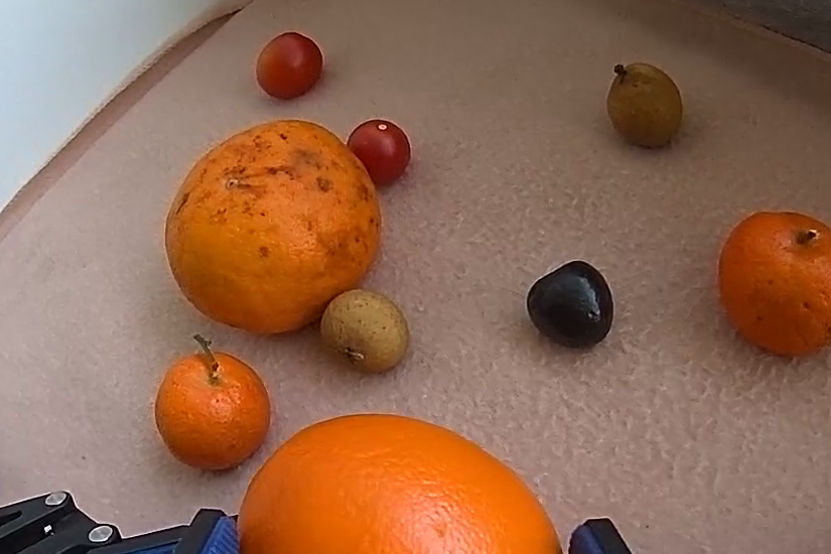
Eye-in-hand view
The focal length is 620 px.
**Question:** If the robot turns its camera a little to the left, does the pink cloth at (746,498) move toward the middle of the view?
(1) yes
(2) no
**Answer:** 2

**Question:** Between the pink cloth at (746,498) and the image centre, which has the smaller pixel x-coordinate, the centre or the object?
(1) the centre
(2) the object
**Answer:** 1

